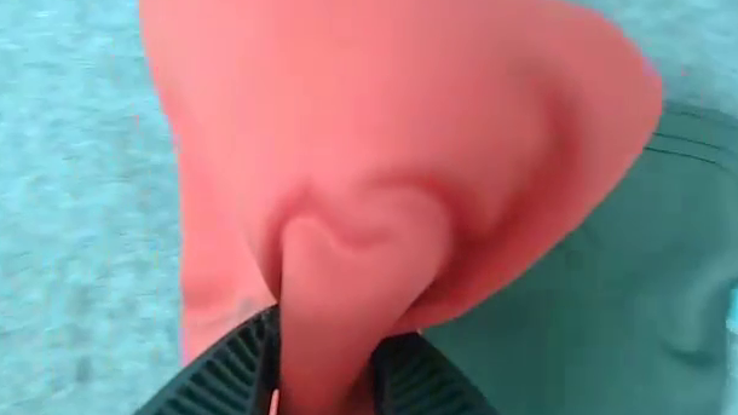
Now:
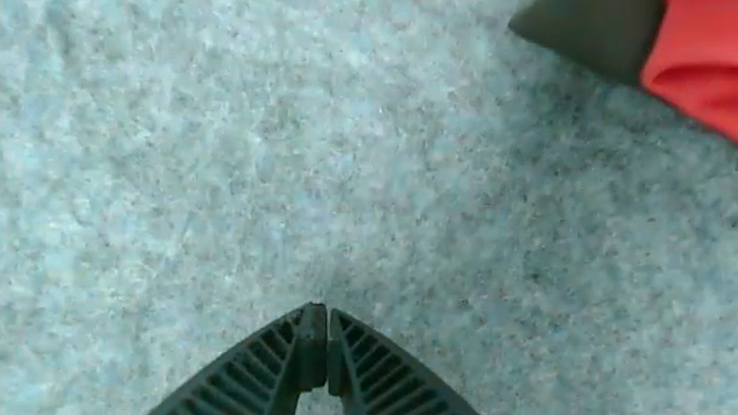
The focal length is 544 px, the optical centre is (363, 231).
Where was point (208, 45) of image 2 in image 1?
hidden
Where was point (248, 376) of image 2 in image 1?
on the gripper
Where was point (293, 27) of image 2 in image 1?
hidden
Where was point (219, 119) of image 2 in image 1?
out of view
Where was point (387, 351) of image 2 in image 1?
on the gripper
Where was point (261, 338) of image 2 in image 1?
on the gripper
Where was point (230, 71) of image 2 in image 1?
out of view
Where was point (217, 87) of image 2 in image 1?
out of view
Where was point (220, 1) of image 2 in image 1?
hidden
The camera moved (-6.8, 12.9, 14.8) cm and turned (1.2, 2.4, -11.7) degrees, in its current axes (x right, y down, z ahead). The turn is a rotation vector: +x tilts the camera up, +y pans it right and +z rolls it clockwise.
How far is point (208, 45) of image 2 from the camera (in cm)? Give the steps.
In image 1: hidden, so can't triangulate
Estimated depth ≈ 14.1 cm
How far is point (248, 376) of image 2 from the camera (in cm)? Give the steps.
In image 1: it moves with the camera, so can't triangulate
Estimated depth ≈ 10.3 cm
